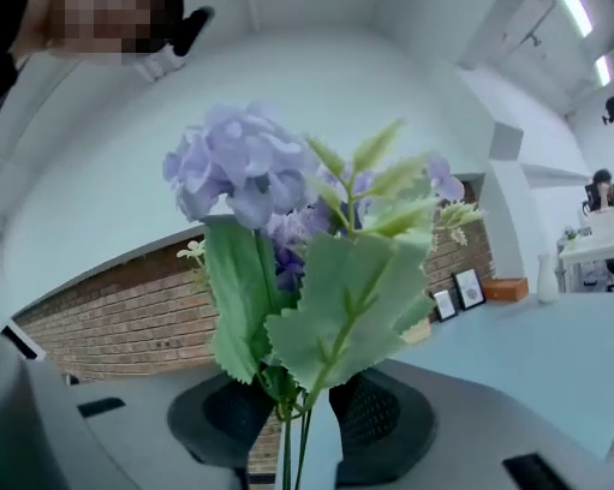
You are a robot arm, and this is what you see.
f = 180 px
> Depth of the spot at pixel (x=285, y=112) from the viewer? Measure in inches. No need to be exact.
The depth is 30 inches.
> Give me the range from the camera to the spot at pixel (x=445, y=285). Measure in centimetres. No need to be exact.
78 centimetres.
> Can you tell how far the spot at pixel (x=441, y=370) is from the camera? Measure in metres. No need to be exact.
0.39 metres, roughly.
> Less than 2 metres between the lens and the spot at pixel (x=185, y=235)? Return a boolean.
true
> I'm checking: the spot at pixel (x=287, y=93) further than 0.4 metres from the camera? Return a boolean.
true
